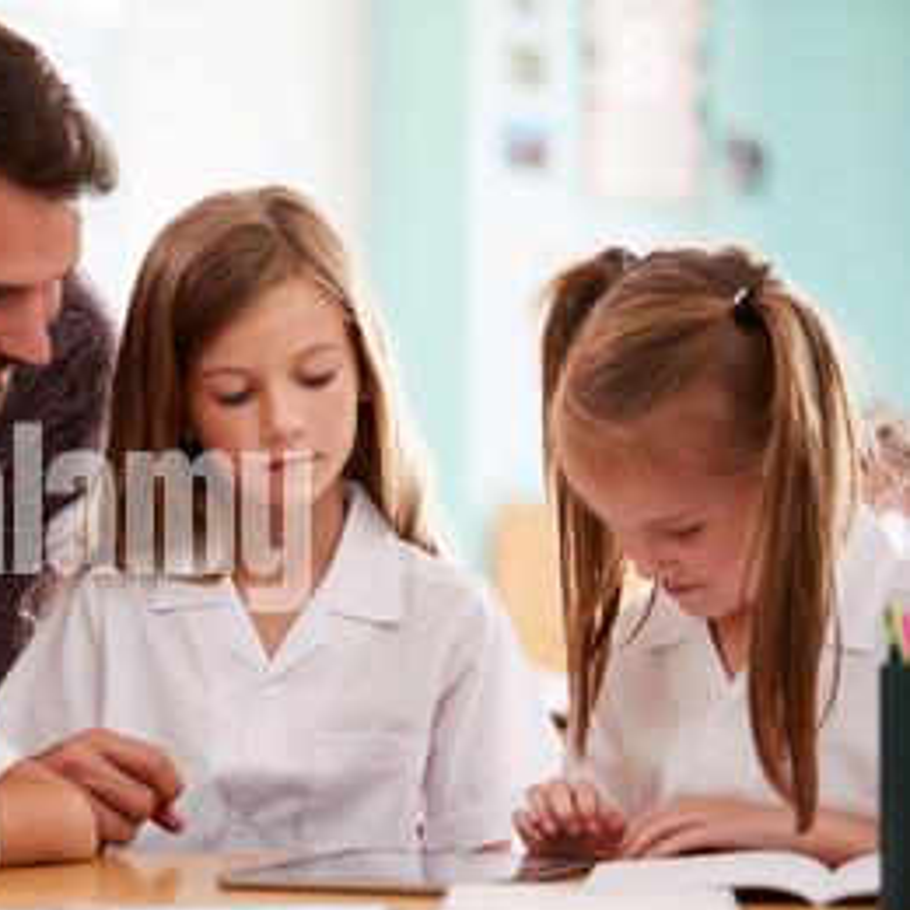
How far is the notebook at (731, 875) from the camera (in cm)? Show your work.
Opposite edges: (588, 875), (879, 880)
Physical size: about 15.6 cm
Size in the image = sqrt((879 - 588)^2 + (880 - 875)^2) = 291 px
Focal length: about 5210 px
Distance from the camera = focal length * physical size / size in the image = 5210 * 15.6 / 291 = 279.3 cm
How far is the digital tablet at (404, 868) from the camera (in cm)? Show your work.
Opposite edges: (227, 873), (588, 870)
Physical size: about 20.0 cm
Size in the image = sqrt((588 - 227)^2 + (873 - 870)^2) = 361 px
Distance from the camera = focal length * physical size / size in the image = 5210 * 20.0 / 361 = 288.6 cm
